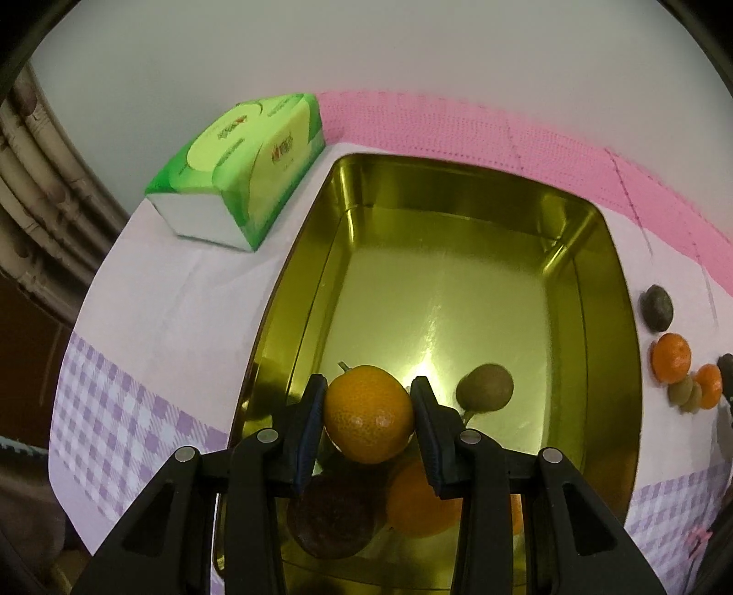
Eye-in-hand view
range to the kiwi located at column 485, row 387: 118 mm
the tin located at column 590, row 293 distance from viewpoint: 141 mm
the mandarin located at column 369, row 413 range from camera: 96 mm
